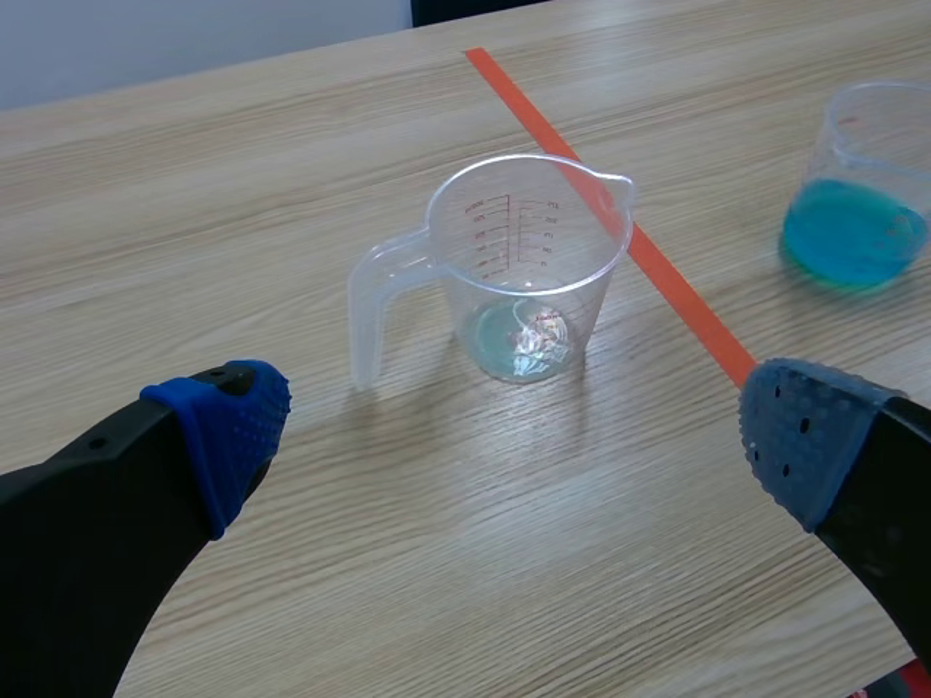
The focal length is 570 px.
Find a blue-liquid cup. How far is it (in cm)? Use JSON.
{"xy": [854, 229], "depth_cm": 31.2}
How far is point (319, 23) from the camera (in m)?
0.630
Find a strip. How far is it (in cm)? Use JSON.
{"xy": [684, 298], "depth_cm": 34.1}
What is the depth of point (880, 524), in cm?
7.7
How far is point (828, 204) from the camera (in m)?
0.315
